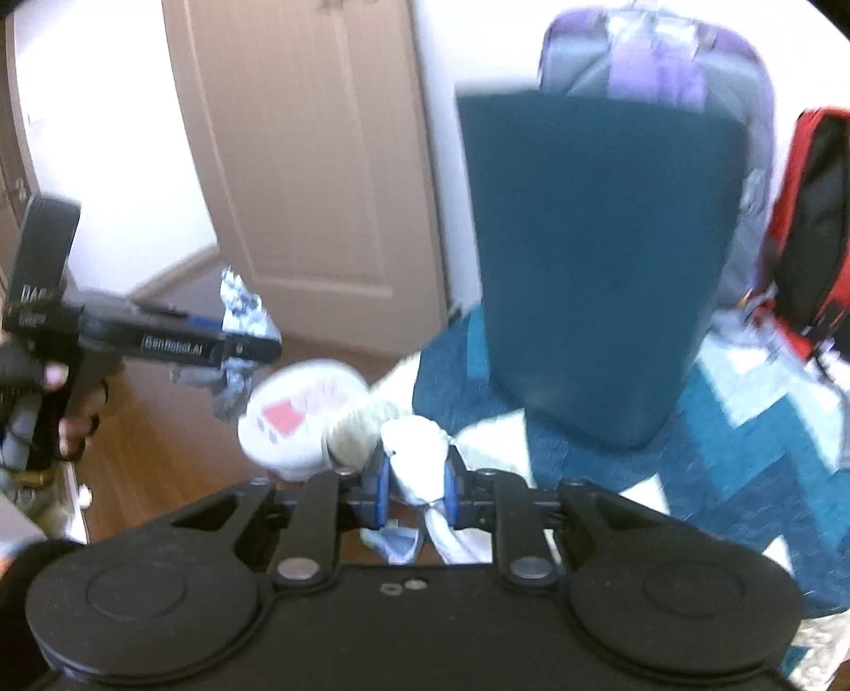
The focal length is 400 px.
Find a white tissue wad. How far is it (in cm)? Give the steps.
Position in the image: (417, 452)
Edge pixels: (392, 468), (448, 448)
Span in pixels = sqrt((448 - 392)**2 + (468 - 448)**2) = 59 px
Actual span ~ 1.9 cm
Depth = focal length * actual span / span in pixels = 400 * 1.9 / 59 = 12.9 cm
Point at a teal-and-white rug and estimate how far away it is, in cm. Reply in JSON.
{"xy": [744, 447], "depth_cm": 29.4}
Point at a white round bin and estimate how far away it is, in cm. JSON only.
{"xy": [303, 415], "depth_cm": 74.0}
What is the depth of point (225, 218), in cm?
107.3
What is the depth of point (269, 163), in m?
0.879
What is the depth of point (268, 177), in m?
0.911
